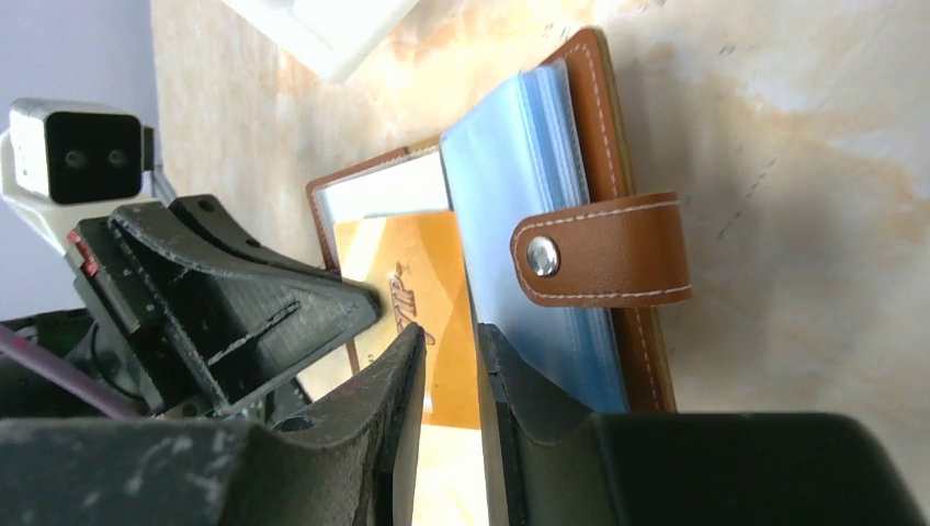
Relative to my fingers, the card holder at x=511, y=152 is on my right.
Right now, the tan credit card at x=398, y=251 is 4.4 centimeters from the gripper tips.
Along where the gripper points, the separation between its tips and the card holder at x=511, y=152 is 1.7 centimeters.
